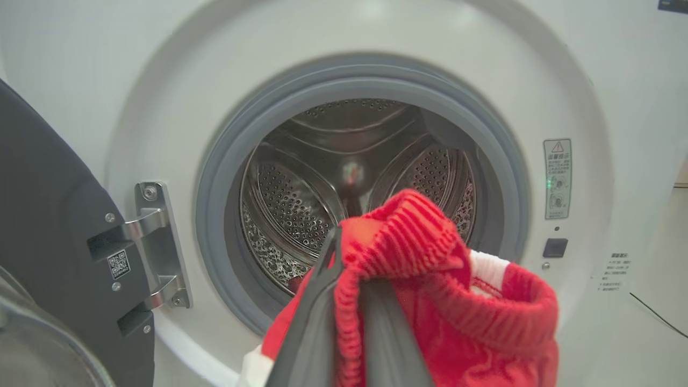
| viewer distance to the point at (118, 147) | 20.2 centimeters |
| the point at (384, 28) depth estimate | 19.0 centimeters |
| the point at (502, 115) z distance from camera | 20.8 centimeters |
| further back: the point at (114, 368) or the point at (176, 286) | the point at (176, 286) |
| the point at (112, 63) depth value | 18.4 centimeters |
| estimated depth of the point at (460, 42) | 19.1 centimeters |
